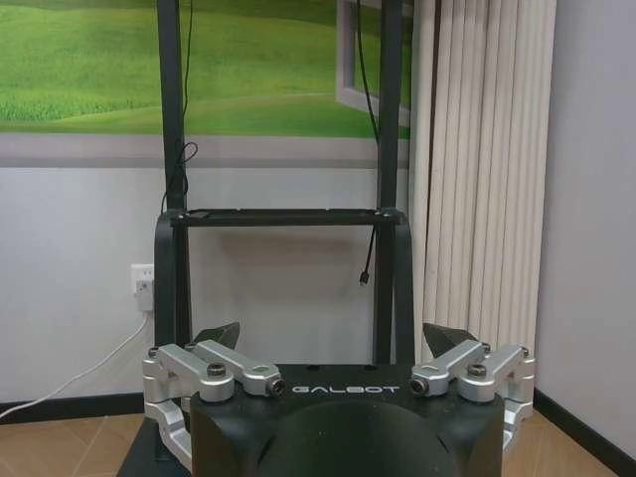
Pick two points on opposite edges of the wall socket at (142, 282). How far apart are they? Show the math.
True span ~ 12.4 cm
Opposite edges: (142, 264), (142, 311)
Span in the image = 311 - 264 = 47 px
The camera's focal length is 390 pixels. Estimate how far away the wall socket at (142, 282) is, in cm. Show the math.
Depth = focal length * true span / span in the image = 390 * 12.4 / 47 = 102.9 cm
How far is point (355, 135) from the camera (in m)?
1.063
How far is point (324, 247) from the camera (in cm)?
110.2
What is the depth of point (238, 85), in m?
0.995
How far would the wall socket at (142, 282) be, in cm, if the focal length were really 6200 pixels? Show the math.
Depth = focal length * true span / span in the image = 6200 * 12.4 / 47 = 1635.7 cm
